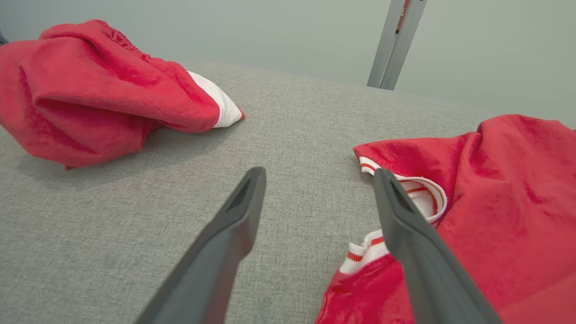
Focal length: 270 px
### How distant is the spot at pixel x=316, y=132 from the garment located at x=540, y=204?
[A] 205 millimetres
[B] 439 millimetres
[A] 205 millimetres

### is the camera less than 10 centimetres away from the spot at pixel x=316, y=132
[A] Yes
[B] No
[B] No

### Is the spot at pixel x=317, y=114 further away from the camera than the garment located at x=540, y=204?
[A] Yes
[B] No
[A] Yes

